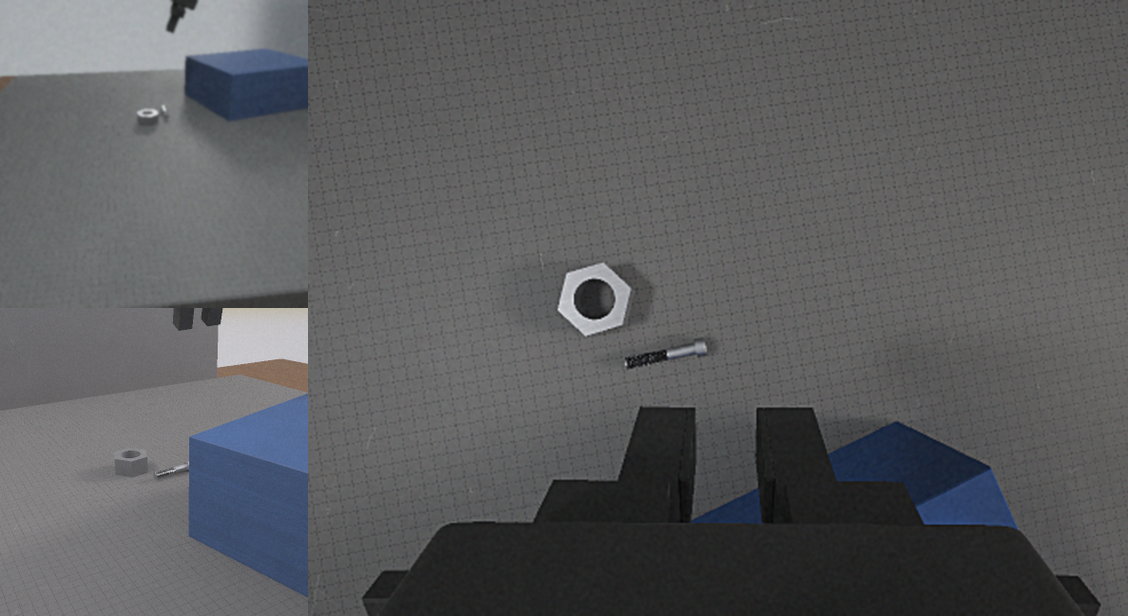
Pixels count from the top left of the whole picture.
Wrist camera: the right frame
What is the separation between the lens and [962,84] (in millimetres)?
310

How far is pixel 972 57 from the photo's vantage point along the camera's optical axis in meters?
0.311

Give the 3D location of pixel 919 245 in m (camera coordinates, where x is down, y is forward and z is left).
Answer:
(-0.041, 0.305, -0.134)

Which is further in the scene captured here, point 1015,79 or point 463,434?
point 1015,79

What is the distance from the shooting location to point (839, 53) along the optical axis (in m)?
0.305

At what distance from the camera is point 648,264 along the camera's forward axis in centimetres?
29.3

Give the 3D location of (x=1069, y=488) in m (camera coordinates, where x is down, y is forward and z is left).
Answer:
(0.121, 0.308, -0.236)

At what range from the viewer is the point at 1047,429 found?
0.308 metres

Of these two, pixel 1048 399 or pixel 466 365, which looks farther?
pixel 1048 399

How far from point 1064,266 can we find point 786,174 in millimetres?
201

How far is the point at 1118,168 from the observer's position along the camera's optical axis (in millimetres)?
316

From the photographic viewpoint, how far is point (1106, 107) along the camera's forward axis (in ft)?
1.038

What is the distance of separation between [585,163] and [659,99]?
0.063 meters

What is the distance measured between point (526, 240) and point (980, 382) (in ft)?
1.019

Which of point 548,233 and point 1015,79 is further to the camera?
point 1015,79

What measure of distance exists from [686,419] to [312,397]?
288mm

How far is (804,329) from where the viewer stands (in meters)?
0.299
